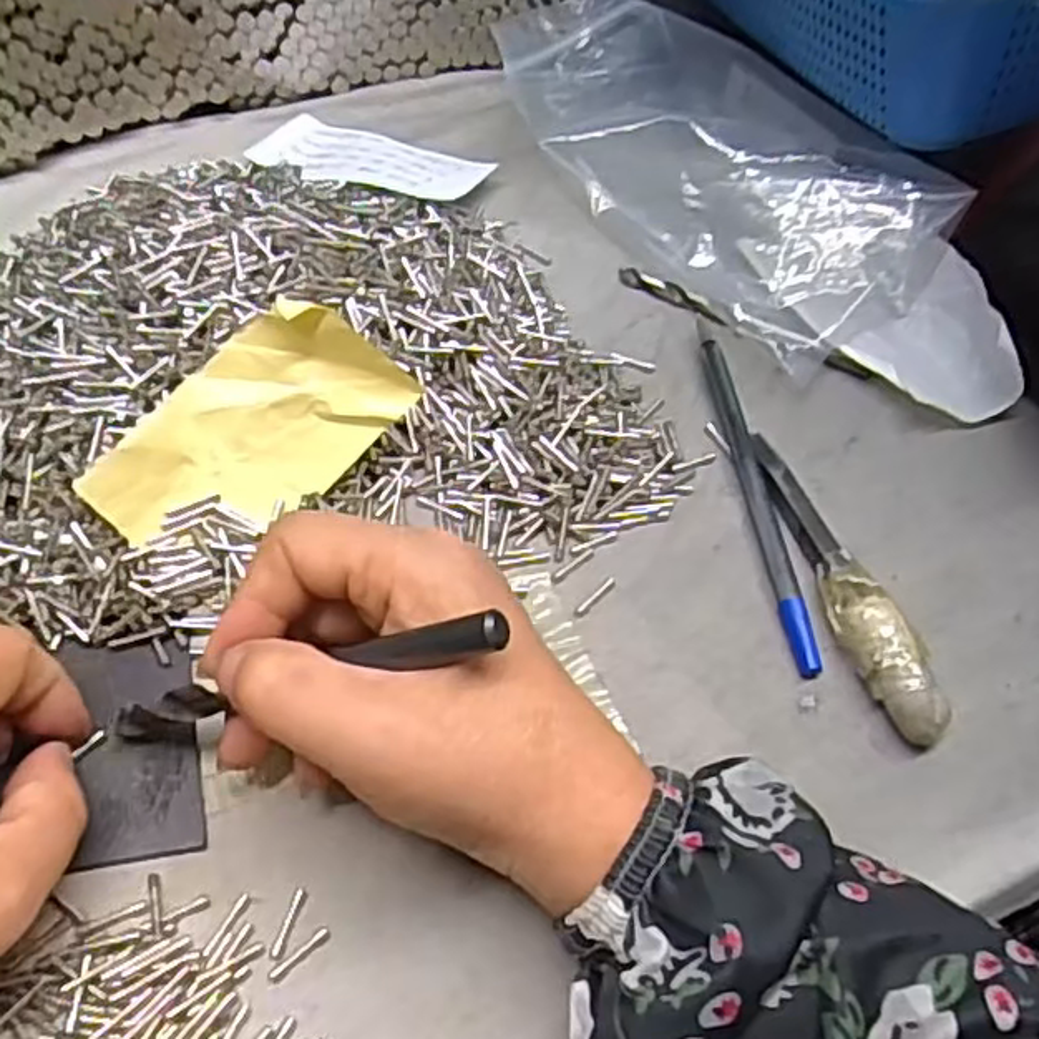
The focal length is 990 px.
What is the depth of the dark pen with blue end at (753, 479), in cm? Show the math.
Edge pixels: (699, 322), (814, 679)
Physical span ≈ 12.7 cm
Span in the image = sqrt((814 - 699)^2 + (679 - 322)^2) = 375 px
Depth = focal length * physical span / span in the image = 990 * 12.7 / 375 = 33.5 cm
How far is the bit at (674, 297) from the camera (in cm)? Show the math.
Edge pixels: (618, 276), (730, 323)
Physical span ≈ 4.6 cm
Span in the image = sqrt((730 - 618)^2 + (323 - 276)^2) = 121 px
Depth = focal length * physical span / span in the image = 990 * 4.6 / 121 = 37.6 cm
